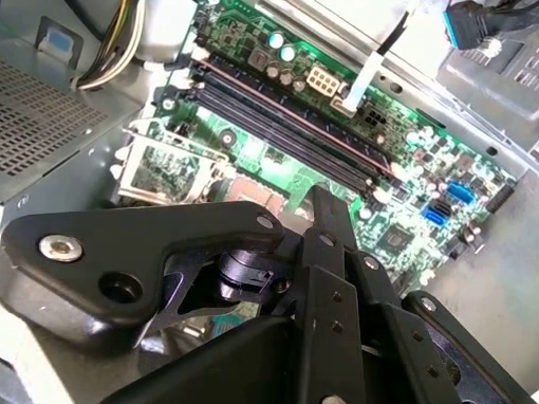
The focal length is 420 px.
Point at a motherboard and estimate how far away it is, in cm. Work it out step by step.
Position in the image: (266, 135)
Edges: (168, 84), (481, 234)
Size in the image = √((481 - 168)² + (234 - 84)²) = 347 px
Actual size ≈ 24.0 cm
Distance from the camera = focal length × actual size / size in the image = 420 × 24.0 / 347 = 29.0 cm
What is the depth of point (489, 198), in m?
0.306
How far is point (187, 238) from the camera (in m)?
0.092
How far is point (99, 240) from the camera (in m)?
0.076
